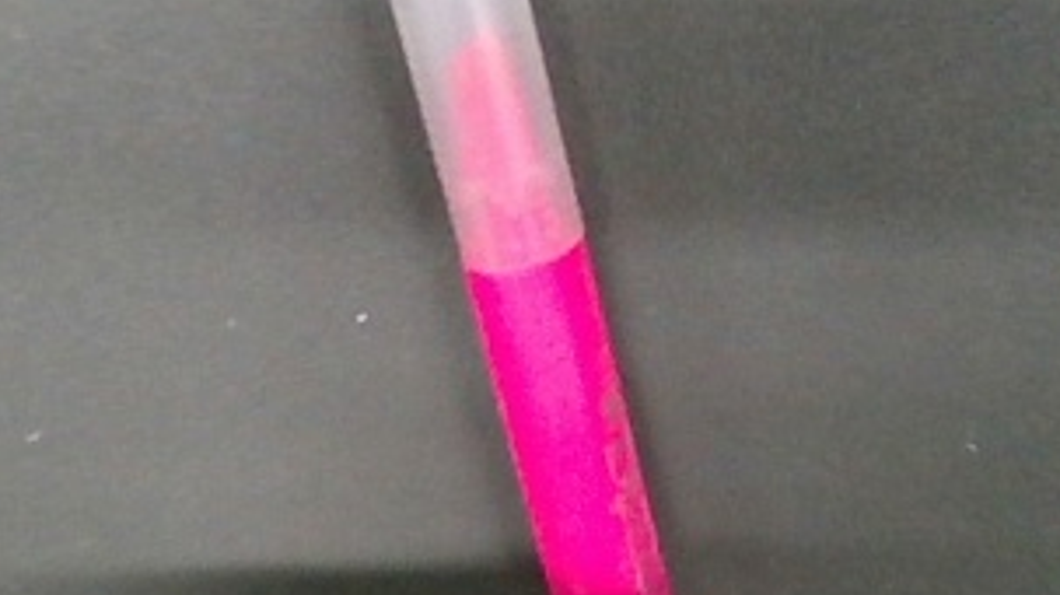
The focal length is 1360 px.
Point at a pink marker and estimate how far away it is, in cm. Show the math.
Location: (463, 12)
Edge pixels: (508, 438), (627, 409)
Size in pixels = √((627 - 508)² + (438 - 409)²) = 122 px
True size ≈ 1.5 cm
Depth = focal length × true size / size in pixels = 1360 × 1.5 / 122 = 16.7 cm
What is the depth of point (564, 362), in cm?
16.3
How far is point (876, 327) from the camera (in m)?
0.17
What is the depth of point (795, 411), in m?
0.17
